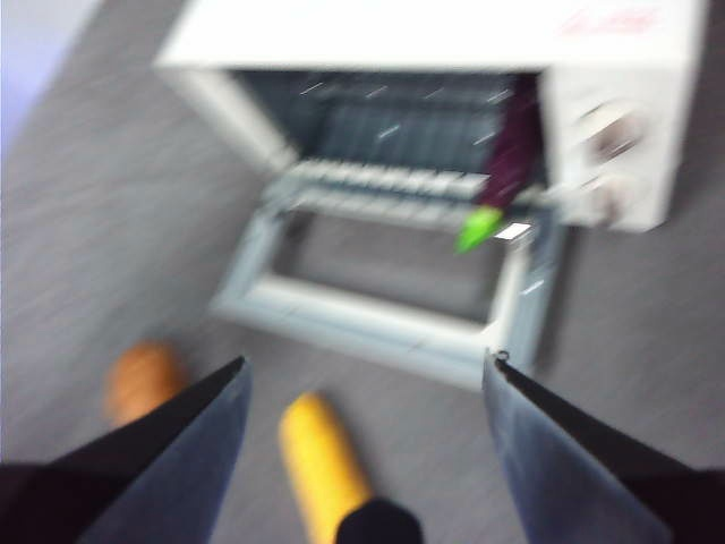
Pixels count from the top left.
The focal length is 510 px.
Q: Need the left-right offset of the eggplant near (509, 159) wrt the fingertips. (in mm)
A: Right: 99 mm.
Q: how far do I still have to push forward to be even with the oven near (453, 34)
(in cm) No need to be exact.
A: 22 cm.
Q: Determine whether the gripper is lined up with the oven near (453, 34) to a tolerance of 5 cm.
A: Nope.
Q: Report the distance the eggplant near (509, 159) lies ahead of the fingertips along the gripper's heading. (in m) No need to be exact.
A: 0.25 m.
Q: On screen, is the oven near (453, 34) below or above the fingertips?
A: Above.
